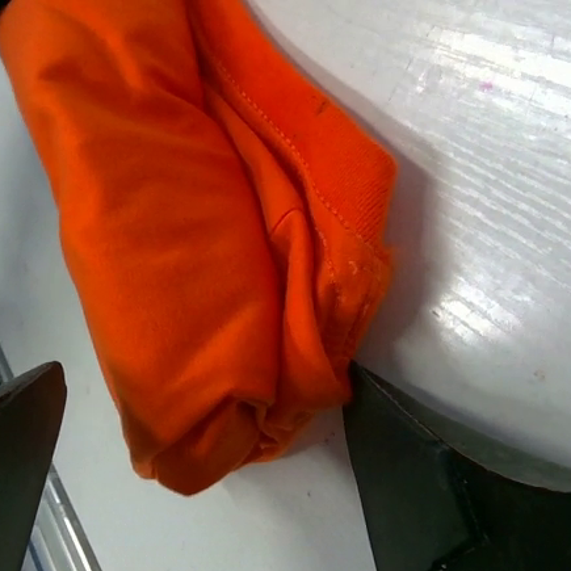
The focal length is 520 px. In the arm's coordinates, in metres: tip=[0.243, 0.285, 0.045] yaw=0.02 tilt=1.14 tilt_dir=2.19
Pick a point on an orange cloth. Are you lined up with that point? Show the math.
Orange cloth: pixel (222, 196)
Spot straight below the gripper: (201, 376)
Gap right in the picture ≈ -0.004 m
Gap up in the picture ≈ 0.053 m
Picture right, in the arm's axes = (cos(yaw), sin(yaw)) = (cos(0.02), sin(0.02)) = (1.000, 0.020)
Picture up, in the arm's axes = (-sin(yaw), cos(yaw)) = (-0.020, 1.000)
Move = gap right · picture right + gap up · picture up = -0.004 · (1.000, 0.020) + 0.053 · (-0.020, 1.000) = (-0.005, 0.053) m
New position = tip + move = (0.243, 0.285) + (-0.005, 0.053) = (0.238, 0.338) m
Length of the move = √((-0.005)² + 0.053²) = 0.053 m
Lined up (within 0.02 m)? 0.053 ≥ 0.02, so no
